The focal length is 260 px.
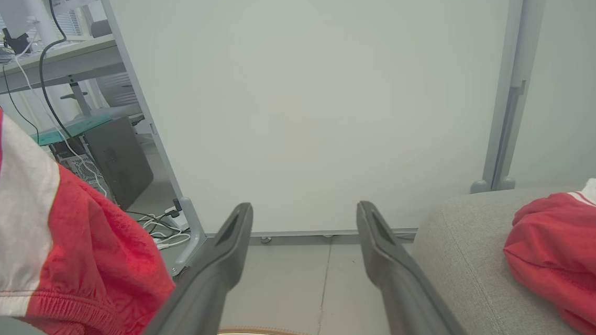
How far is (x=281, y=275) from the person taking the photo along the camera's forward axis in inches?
32.09

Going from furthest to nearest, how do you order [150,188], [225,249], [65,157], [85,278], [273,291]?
[150,188] → [65,157] → [273,291] → [85,278] → [225,249]

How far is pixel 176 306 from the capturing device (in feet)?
0.201

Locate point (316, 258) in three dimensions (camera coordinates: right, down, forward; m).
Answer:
(0.064, 0.315, 0.861)

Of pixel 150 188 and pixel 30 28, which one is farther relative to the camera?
pixel 150 188

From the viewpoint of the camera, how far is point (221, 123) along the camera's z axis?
0.773m

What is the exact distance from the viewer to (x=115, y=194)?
4.563 ft

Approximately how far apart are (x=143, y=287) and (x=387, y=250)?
21.9 cm

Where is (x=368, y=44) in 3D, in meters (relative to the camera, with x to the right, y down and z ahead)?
(0.169, -0.293, 0.633)

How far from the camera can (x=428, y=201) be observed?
772mm

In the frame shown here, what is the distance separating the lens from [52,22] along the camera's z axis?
2.792ft

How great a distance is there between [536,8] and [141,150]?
2080 mm

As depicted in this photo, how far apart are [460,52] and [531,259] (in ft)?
1.736

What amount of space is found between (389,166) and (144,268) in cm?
67.2

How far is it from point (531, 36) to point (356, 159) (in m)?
0.486

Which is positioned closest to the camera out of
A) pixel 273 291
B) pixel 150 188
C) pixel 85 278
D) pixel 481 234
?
pixel 85 278

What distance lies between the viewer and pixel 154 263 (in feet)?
0.735

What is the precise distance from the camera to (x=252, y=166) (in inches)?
32.18

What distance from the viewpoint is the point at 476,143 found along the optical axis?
68.3 cm

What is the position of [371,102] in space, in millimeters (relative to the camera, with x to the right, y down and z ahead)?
(191, -169, 685)

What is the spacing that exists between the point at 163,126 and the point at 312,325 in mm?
725

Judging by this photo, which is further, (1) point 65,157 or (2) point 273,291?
(1) point 65,157

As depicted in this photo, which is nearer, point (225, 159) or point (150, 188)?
point (225, 159)
